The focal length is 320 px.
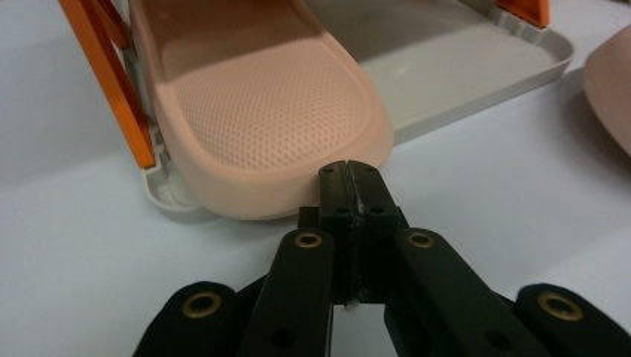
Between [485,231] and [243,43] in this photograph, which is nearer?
[485,231]

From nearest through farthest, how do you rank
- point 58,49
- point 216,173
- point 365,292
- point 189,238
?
point 365,292 → point 216,173 → point 189,238 → point 58,49

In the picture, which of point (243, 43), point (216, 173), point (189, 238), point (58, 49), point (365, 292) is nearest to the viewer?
point (365, 292)

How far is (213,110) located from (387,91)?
0.325 feet

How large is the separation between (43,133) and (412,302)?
21.2 cm

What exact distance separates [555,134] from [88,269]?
22.2cm

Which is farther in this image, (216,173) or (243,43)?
(243,43)

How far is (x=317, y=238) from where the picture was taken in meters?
0.074

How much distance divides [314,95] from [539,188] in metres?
0.107

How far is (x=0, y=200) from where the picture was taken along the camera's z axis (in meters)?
0.153

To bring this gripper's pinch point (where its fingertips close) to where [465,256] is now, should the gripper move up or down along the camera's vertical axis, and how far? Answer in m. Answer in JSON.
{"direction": "down", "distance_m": 0.023}

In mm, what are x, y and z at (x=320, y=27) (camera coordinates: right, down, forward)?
(3, -80, 171)

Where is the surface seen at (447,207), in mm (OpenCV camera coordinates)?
(56, 12, 139)

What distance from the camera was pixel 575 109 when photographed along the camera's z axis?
0.556 feet

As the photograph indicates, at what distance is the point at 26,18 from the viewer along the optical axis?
0.260 metres

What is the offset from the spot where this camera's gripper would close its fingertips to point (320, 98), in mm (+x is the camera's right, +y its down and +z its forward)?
(-8, -39, 15)

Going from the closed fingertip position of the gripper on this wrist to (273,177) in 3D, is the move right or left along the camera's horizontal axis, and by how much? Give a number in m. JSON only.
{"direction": "left", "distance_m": 0.023}

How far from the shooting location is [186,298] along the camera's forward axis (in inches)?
2.31

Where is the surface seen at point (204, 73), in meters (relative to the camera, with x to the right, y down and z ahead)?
(-0.049, -0.046, 0.141)

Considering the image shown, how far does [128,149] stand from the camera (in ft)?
0.553

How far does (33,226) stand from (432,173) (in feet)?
0.597

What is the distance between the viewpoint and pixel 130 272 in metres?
0.128

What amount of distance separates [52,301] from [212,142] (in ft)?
0.294

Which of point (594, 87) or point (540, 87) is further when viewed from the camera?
point (540, 87)

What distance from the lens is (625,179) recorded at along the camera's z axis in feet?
0.466

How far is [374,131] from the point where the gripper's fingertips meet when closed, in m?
0.032

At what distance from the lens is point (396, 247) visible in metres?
0.071
